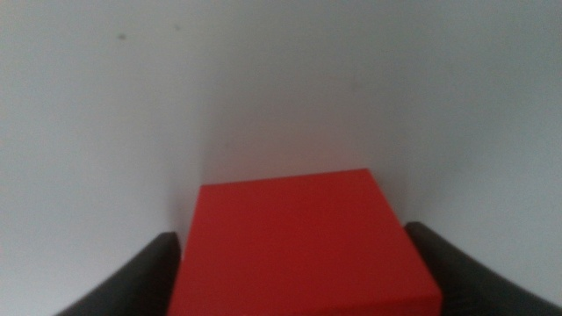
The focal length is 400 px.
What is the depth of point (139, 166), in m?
0.12
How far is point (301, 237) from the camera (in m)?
0.10
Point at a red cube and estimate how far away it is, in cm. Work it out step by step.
Position in the image: (303, 246)
Endpoints: (187, 243), (410, 243)
Size in pixels = 410 - 187 = 223 px
Physical size ≈ 5.5 cm
Depth = focal length × physical size / size in pixels = 400 × 5.5 / 223 = 9.9 cm
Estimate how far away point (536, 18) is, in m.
0.11
